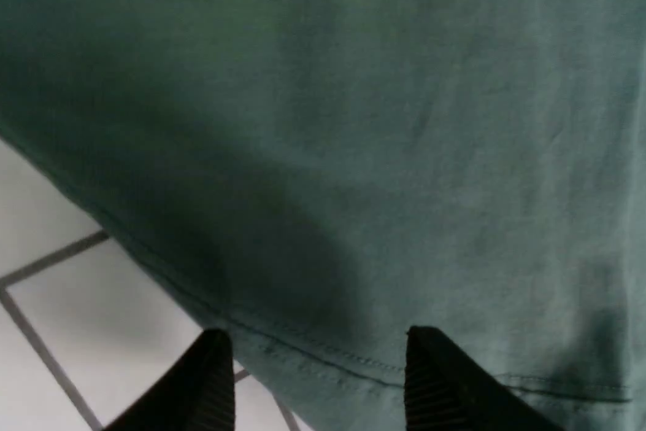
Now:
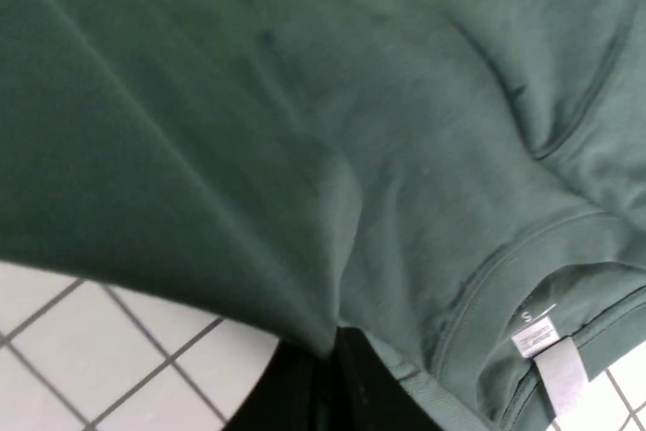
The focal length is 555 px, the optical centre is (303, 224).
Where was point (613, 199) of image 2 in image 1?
out of view
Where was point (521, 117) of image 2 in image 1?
out of view
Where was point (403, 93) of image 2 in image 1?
out of view
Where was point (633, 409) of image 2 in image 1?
out of view
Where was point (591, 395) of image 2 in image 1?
out of view
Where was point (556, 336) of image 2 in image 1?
out of view
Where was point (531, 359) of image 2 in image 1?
out of view
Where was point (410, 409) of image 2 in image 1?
on the gripper
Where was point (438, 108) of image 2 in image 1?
out of view
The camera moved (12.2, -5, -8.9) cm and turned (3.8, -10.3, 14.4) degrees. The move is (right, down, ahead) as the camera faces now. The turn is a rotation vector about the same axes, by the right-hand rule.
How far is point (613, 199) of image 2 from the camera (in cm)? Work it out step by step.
Same point in image 1: out of view, so can't triangulate
Estimated depth ~ 28.6 cm
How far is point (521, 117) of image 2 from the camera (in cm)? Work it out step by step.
Same point in image 1: out of view, so can't triangulate
Estimated depth ~ 26.6 cm
